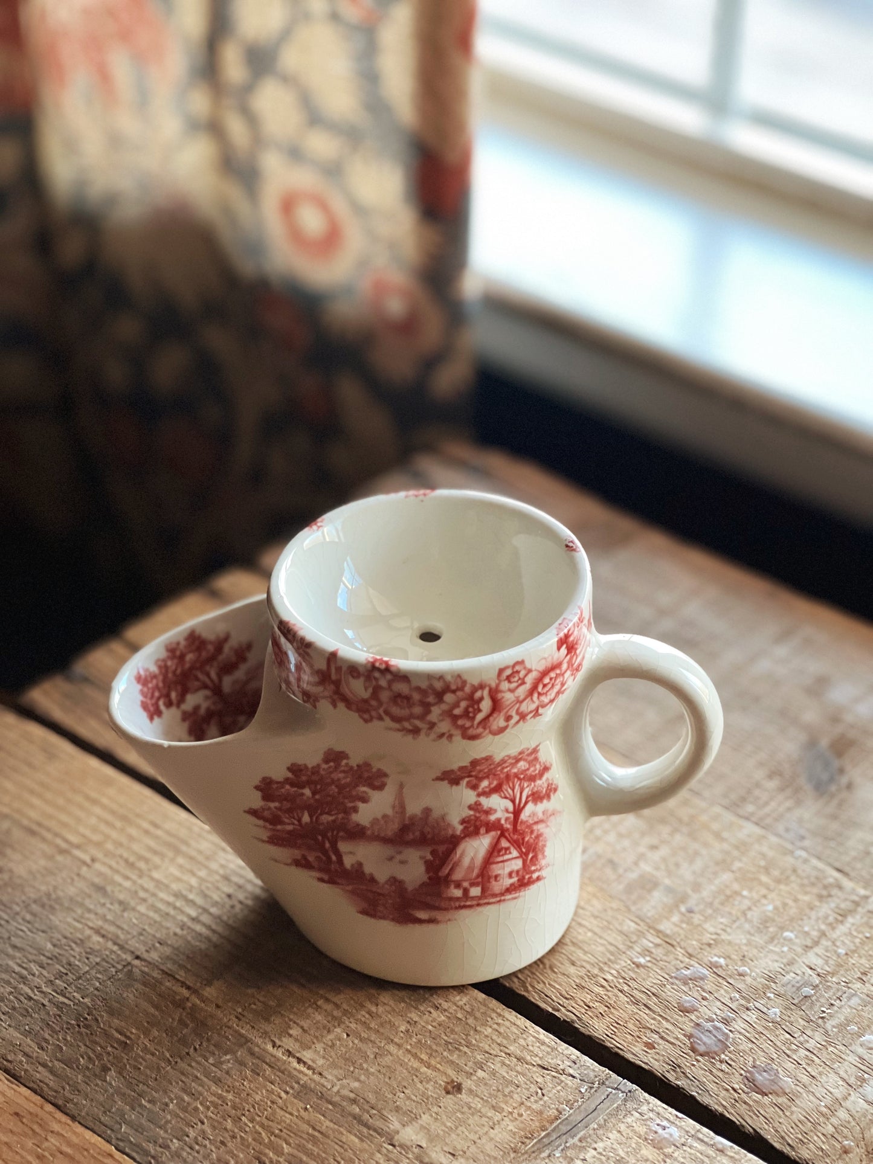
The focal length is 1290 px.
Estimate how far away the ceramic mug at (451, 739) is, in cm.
46.2
